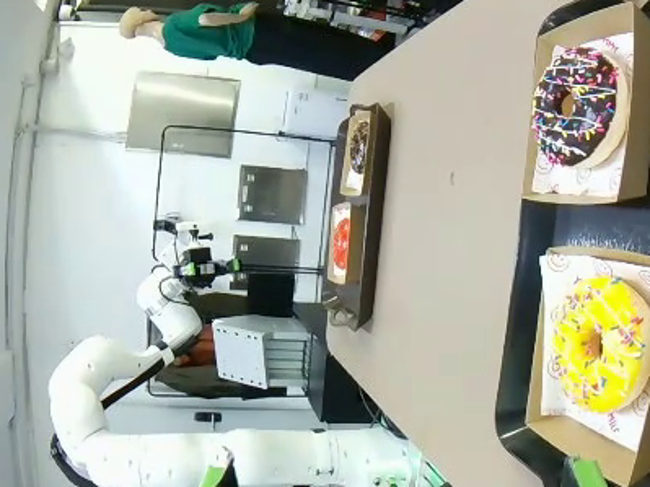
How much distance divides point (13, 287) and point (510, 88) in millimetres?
4188

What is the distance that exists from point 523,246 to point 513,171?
0.352 ft

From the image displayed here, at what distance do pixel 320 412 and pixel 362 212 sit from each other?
44.66 inches

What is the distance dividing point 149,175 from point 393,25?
2.159 m

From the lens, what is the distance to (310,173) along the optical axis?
4.623 m

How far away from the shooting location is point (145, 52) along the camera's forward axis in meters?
4.291

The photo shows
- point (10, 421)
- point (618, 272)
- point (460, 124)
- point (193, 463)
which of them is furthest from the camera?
point (10, 421)

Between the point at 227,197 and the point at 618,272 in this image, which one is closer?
the point at 618,272

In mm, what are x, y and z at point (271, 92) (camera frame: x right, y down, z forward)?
(-427, -1176, 4483)

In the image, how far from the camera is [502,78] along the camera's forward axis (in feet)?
1.978

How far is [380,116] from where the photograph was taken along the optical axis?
3.114 feet

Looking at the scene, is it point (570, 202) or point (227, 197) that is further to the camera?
point (227, 197)

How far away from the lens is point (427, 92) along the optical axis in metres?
0.816

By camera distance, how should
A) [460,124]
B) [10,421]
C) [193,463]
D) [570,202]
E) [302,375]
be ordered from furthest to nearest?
[10,421]
[302,375]
[193,463]
[460,124]
[570,202]

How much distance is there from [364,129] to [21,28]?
3600mm

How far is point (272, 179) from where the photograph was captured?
457.0 cm

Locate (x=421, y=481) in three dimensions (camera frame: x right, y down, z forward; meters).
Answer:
(0.177, 0.448, 1.042)

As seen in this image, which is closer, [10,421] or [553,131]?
[553,131]

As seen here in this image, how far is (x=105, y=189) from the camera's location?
14.029 feet

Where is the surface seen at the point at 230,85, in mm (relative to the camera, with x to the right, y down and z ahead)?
(-740, -1225, 4442)

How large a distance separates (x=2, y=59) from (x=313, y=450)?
3.443 meters

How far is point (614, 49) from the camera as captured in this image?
1.210 feet

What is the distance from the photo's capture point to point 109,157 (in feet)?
14.016
